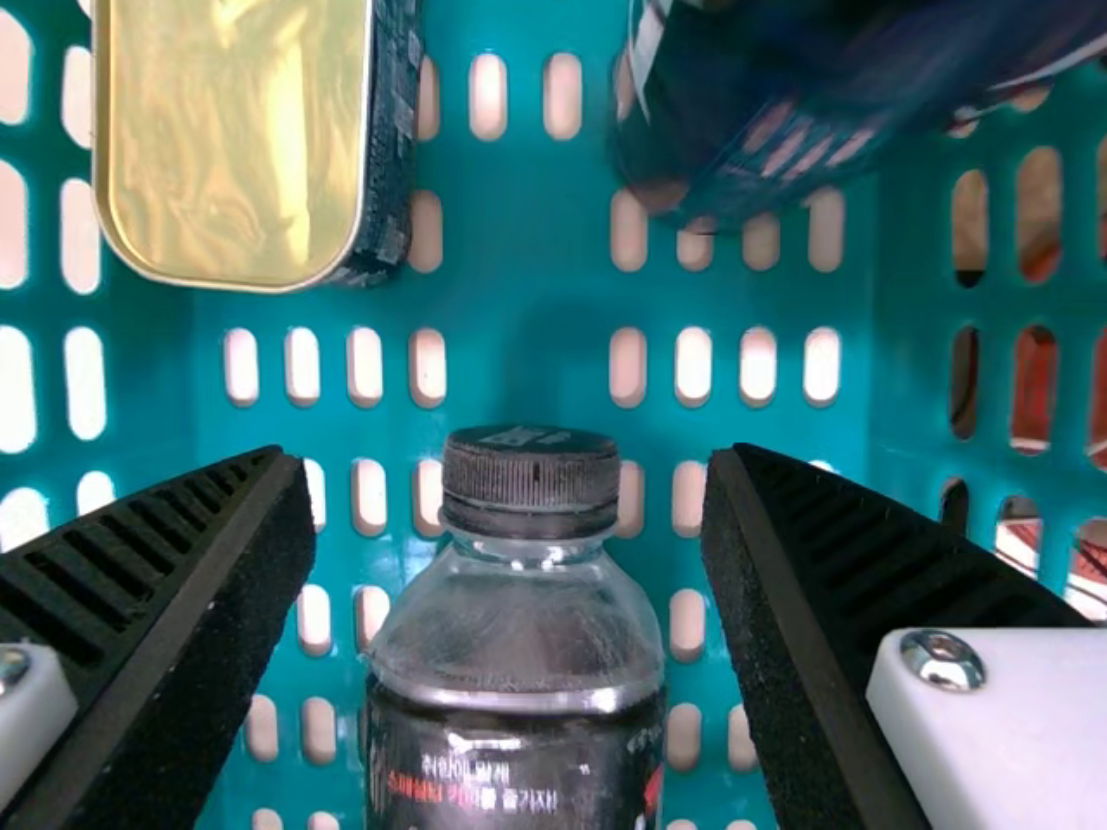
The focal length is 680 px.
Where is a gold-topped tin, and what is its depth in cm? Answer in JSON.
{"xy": [232, 102], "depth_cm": 13.6}
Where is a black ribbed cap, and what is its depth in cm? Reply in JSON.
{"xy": [516, 483], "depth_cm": 13.6}
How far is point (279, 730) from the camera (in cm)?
20.5
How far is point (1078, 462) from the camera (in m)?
0.12
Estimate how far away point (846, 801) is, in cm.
6.1
